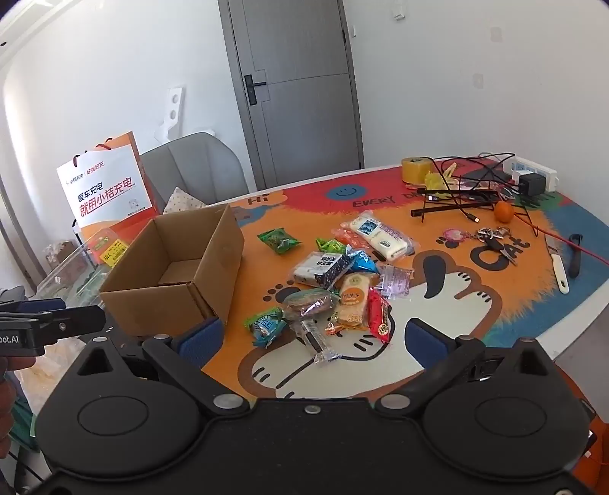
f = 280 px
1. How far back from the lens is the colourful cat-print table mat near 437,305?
I'd say 33.2 cm.
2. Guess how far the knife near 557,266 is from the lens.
I'd estimate 32.7 cm.
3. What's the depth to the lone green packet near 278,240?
About 46.8 cm from the camera.
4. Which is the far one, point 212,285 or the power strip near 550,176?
The power strip near 550,176, I'd say.
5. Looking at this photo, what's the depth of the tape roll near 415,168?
About 61.8 cm from the camera.
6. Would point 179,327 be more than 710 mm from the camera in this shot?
no
